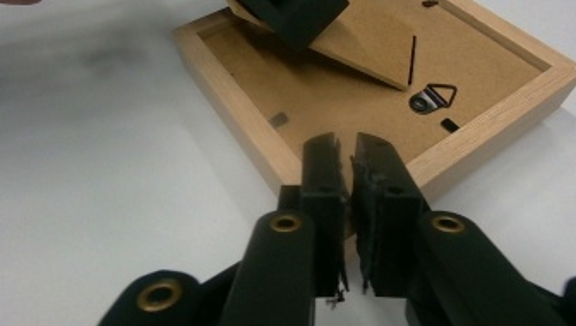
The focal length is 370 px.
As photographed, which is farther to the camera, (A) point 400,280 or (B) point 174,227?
(B) point 174,227

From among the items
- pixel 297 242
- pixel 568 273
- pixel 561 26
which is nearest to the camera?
pixel 297 242

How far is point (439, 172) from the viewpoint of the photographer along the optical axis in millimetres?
113

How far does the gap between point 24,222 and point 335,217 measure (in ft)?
0.448

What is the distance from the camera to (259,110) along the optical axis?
0.138m

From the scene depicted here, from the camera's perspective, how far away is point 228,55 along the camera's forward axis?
155 mm

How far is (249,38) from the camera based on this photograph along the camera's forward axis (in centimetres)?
16.0

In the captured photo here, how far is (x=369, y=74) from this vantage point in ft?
0.441

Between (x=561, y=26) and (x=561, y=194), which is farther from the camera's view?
(x=561, y=26)

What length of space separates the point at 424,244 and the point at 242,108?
0.090 metres

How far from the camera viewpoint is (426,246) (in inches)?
2.37

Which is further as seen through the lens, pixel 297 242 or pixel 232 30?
pixel 232 30

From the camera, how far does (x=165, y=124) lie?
0.565 feet

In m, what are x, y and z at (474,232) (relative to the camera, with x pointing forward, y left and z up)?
(0.063, -0.032, -0.012)

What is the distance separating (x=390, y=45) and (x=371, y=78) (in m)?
0.015

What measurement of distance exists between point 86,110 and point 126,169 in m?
0.044

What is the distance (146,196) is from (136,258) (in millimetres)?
25

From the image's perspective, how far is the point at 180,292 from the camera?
5.4 cm

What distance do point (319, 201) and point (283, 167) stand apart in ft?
0.121

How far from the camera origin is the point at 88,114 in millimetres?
179

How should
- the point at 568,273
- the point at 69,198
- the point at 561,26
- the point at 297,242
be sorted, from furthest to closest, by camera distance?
1. the point at 561,26
2. the point at 69,198
3. the point at 568,273
4. the point at 297,242

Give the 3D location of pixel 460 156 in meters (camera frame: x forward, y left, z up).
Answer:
(0.116, -0.055, 0.002)

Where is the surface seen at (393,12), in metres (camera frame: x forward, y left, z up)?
(0.163, -0.048, 0.068)
